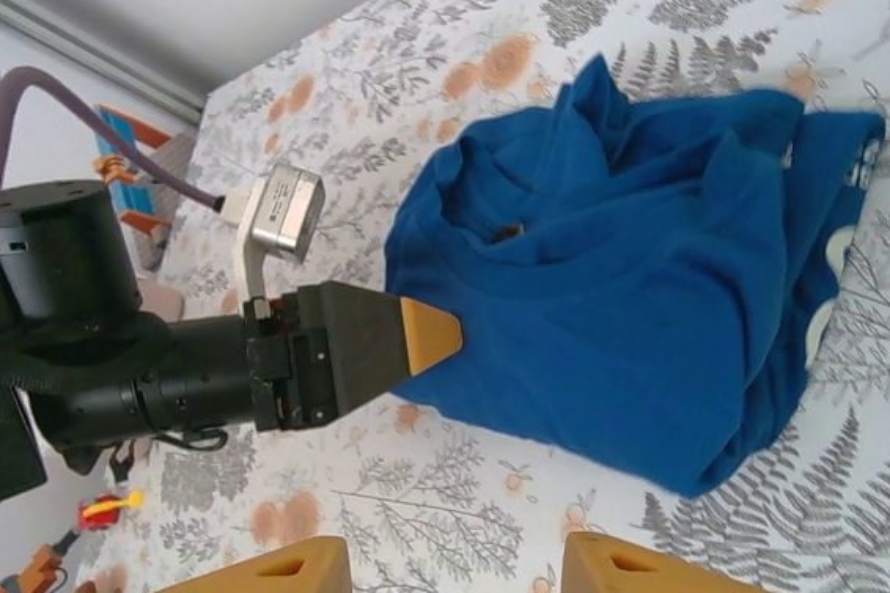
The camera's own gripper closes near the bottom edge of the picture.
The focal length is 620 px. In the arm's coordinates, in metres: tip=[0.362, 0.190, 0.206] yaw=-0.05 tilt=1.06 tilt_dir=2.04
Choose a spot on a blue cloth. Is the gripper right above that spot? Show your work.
Blue cloth: at (634, 329)
Going straight down, the gripper lands at: (799, 583)
Error right in the image ~ -0.029 m
Error up in the image ~ 0.093 m
Image right, in the arm's axes = (cos(yaw), sin(yaw)) = (cos(-0.05), sin(-0.05)) = (0.999, -0.050)
Image up, in the arm's axes = (-sin(yaw), cos(yaw)) = (0.050, 0.999)
Move = error right * image right + error up * image up = -0.029 * (0.999, -0.050) + 0.093 * (0.050, 0.999) = (-0.024, 0.094) m
Goal = tip + move = (0.362, 0.190) + (-0.024, 0.094) = (0.338, 0.284) m
Distance to move = sqrt((-0.024)**2 + 0.094**2) = 0.097 m
Lined up (within 0.02 m)? 0.097 >= 0.02, so no
